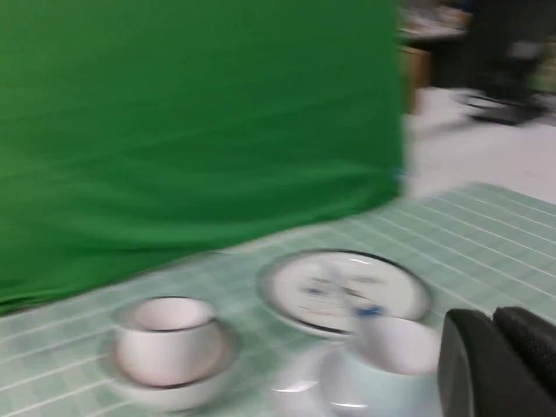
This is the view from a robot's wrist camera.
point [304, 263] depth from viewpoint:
68.6cm
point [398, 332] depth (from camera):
43.2cm
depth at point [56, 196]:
60.8cm
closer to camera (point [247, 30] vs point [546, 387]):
point [546, 387]
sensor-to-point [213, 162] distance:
71.1cm
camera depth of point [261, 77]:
71.5cm
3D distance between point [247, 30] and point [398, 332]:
43.8cm
